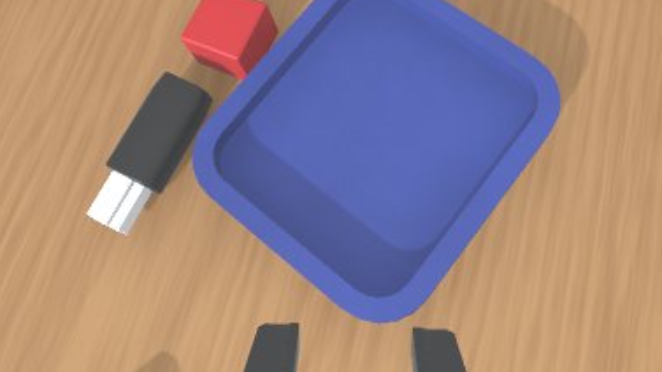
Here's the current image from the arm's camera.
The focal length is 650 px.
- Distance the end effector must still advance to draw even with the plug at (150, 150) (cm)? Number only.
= 7.2
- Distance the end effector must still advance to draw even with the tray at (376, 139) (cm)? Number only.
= 8.0
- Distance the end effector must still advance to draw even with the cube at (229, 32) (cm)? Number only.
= 8.9
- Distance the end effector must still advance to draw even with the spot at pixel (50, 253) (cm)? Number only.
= 6.6
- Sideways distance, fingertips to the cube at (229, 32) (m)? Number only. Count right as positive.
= -0.039
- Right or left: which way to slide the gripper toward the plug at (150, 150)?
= left
